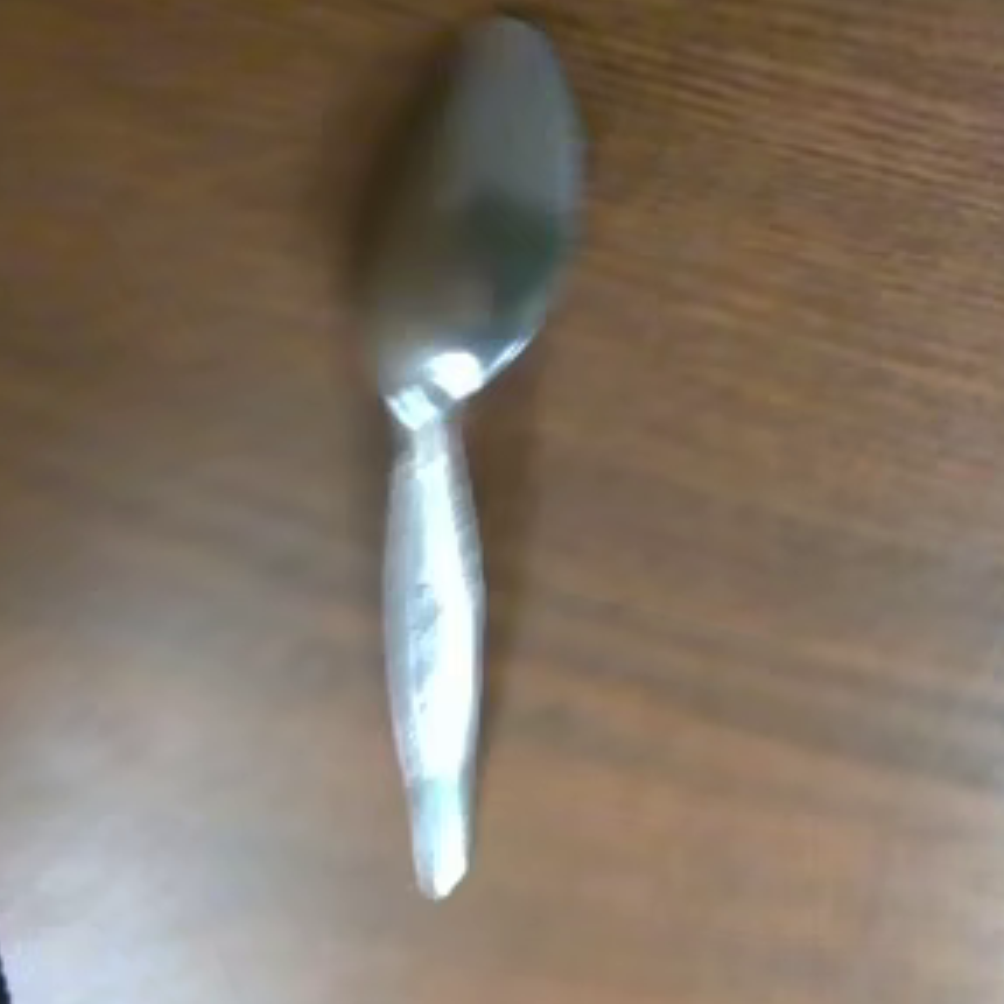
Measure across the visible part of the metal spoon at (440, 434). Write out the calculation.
Real size ≈ 10.0 cm
Endpoints: (392, 723), (510, 20)
Apparent size = √((510 − 392)² + (723 − 20)²) = 713 px
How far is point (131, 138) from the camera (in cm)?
14.4
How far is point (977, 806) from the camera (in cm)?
17.0
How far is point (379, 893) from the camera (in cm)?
19.2
